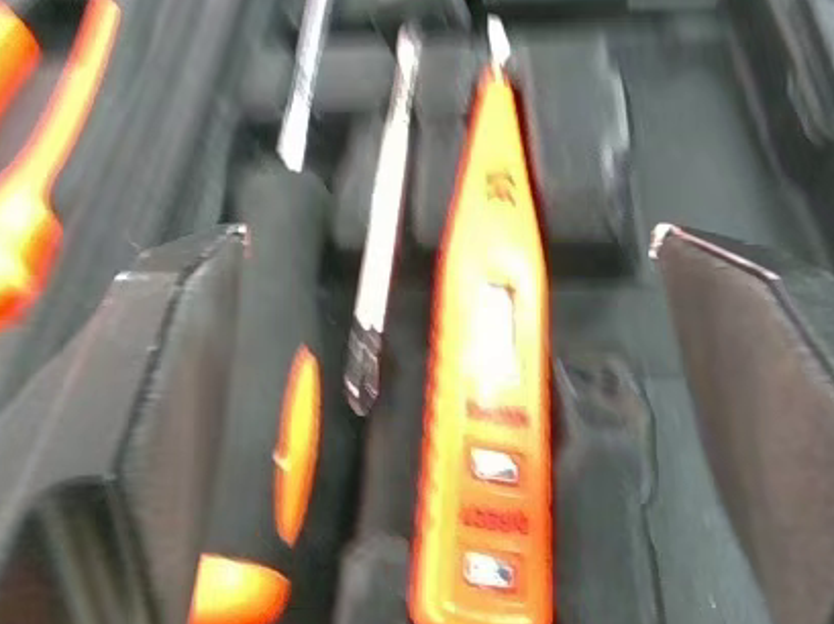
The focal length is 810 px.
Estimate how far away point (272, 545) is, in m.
0.113
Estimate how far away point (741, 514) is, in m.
0.107
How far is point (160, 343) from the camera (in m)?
0.086
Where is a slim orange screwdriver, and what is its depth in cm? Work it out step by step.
Position in the image: (484, 376)
Opposite edges: (431, 342), (549, 342)
Size in pixels = 549 − 431 = 118 px
Physical size ≈ 1.8 cm
Depth = focal length × physical size / size in pixels = 810 × 1.8 / 118 = 12.4 cm
